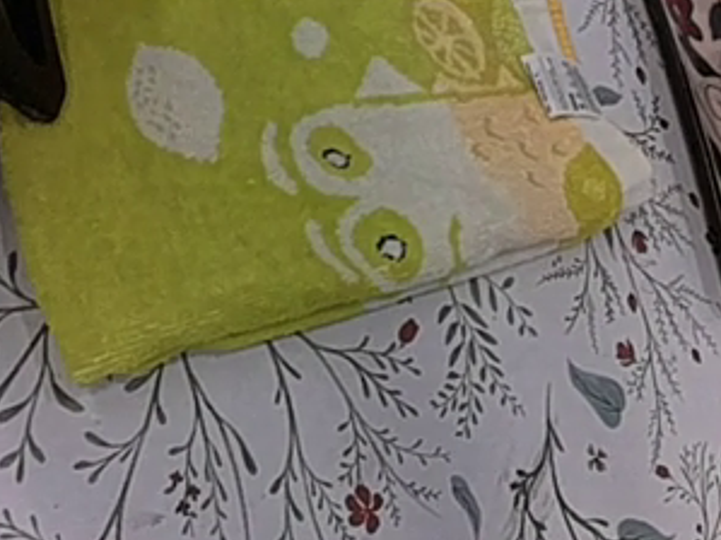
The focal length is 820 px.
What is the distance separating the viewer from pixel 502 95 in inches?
12.41

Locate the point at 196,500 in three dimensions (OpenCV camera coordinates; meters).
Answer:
(-0.048, 0.066, 0.226)

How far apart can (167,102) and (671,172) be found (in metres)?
0.25

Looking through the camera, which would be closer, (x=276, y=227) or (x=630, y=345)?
(x=276, y=227)

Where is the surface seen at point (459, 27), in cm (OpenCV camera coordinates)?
(3.8, -9.6, 31.4)

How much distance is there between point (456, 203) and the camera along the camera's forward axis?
0.27 metres

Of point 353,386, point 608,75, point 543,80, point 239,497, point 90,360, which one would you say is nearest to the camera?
point 90,360

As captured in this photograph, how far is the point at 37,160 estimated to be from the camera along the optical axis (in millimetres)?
214

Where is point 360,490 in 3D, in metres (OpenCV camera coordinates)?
(-0.001, 0.069, 0.252)

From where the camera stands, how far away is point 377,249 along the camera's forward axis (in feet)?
0.84

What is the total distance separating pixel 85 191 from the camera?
0.715 ft

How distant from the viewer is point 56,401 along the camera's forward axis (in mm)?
215

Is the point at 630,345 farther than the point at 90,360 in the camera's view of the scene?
Yes

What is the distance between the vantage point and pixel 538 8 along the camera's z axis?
1.106ft

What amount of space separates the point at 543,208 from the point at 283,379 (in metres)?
0.11

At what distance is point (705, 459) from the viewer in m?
0.33

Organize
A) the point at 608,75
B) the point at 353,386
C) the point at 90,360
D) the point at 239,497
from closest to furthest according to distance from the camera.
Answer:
1. the point at 90,360
2. the point at 239,497
3. the point at 353,386
4. the point at 608,75

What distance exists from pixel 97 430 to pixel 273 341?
2.45 inches

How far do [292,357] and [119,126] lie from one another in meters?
0.09

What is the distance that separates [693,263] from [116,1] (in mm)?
277

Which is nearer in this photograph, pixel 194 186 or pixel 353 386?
pixel 194 186

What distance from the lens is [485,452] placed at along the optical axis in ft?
0.91

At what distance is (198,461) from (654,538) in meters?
0.18
